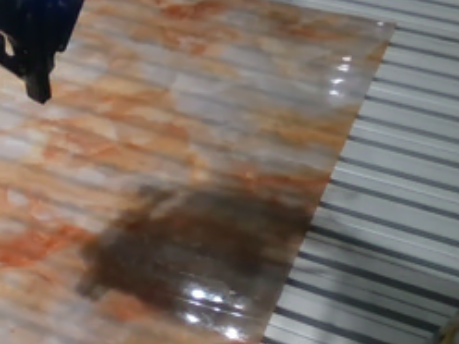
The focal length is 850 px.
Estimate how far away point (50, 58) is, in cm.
81.0
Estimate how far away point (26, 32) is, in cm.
76.3
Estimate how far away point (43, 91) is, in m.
0.828
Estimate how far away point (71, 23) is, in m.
0.808
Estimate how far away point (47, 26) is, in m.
0.781
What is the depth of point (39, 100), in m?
0.831
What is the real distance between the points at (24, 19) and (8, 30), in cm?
1.8
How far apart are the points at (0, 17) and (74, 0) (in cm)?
9.0
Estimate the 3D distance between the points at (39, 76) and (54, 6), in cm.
7.1
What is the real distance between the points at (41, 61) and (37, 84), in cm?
2.2
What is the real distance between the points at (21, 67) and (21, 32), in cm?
3.3
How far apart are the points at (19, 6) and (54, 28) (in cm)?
4.8
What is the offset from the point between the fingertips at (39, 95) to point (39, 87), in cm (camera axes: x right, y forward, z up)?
0.3, -2.3, 0.2
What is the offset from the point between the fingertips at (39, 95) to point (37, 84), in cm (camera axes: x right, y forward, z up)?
0.2, -2.7, 0.5
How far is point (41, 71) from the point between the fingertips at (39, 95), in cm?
2.8
